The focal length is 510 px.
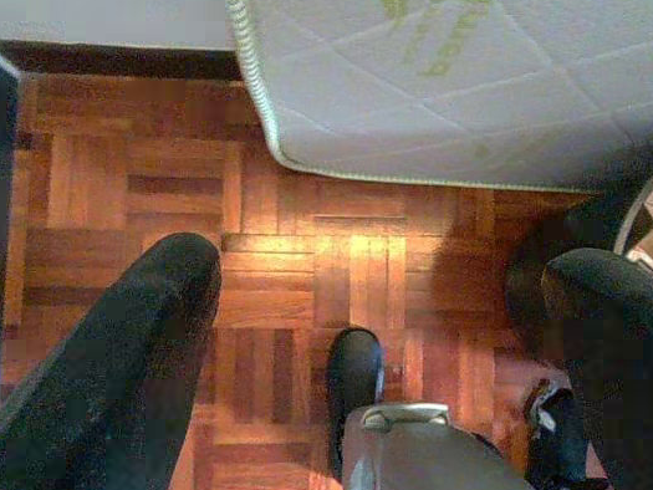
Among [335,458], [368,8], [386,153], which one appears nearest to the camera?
[368,8]

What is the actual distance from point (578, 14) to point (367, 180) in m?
0.438

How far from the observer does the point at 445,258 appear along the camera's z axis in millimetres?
673

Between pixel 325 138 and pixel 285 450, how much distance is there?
0.414m

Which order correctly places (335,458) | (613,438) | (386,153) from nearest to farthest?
(613,438) → (386,153) → (335,458)

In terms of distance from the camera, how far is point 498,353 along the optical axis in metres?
0.670

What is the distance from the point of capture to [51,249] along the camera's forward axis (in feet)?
2.156

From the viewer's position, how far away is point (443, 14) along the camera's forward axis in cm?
23.5

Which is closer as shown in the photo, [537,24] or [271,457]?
[537,24]

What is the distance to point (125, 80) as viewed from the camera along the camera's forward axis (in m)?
0.666

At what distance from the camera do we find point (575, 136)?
1.363 ft

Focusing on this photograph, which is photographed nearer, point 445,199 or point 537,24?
point 537,24

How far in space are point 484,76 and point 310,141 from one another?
0.652 ft

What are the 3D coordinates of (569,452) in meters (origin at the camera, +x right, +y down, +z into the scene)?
(0.309, 0.264, 0.638)

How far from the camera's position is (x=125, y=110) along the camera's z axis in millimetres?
666

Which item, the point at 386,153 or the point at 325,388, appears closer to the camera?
the point at 386,153

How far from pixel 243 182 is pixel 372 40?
1.406 ft

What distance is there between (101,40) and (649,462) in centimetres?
66.8

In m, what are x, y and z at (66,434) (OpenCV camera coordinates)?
(-0.028, 0.020, 0.056)

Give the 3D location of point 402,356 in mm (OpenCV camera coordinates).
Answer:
(99, 146, 666)

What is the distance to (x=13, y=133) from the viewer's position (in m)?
0.656

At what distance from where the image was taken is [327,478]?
2.153 ft
